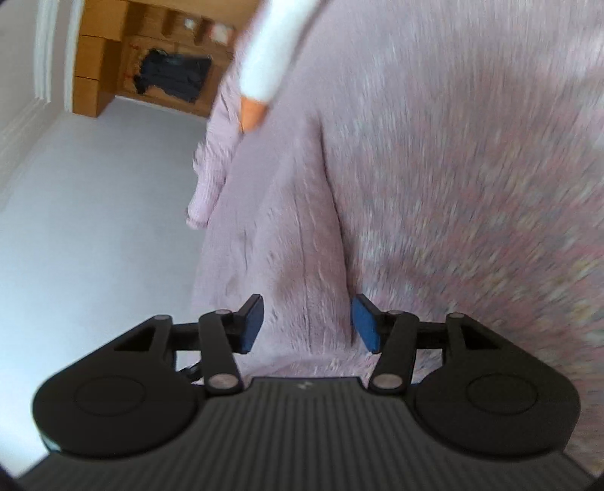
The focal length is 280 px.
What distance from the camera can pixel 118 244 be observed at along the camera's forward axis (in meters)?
2.080

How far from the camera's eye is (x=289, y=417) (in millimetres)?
47

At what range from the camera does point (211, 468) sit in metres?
0.032

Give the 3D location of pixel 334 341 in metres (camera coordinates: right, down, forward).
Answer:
(0.018, 0.067, 0.171)

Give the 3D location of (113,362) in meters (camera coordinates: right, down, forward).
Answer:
(-0.049, 0.032, 0.054)

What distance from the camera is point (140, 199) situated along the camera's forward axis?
2.399m

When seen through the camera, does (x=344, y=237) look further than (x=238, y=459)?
Yes

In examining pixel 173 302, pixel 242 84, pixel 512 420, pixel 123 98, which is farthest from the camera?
pixel 123 98

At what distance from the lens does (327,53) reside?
0.343m

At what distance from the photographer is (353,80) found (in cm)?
25.5

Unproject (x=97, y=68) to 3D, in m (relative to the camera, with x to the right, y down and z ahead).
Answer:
(-2.323, -1.866, 2.080)

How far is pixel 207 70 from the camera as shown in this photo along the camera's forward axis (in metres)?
2.768

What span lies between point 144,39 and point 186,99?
1009mm

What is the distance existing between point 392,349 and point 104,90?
3985mm

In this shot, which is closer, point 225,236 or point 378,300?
point 378,300

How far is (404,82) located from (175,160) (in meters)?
3.158

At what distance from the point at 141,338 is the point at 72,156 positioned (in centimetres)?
333.8

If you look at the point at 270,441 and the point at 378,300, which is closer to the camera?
the point at 270,441

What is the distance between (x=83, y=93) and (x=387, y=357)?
12.358 feet

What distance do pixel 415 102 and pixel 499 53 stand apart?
0.072m

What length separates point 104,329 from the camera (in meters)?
1.679

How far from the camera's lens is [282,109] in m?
0.471

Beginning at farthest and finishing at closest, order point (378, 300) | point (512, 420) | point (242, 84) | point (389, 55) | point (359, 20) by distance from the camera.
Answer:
point (242, 84) > point (359, 20) > point (389, 55) > point (378, 300) > point (512, 420)
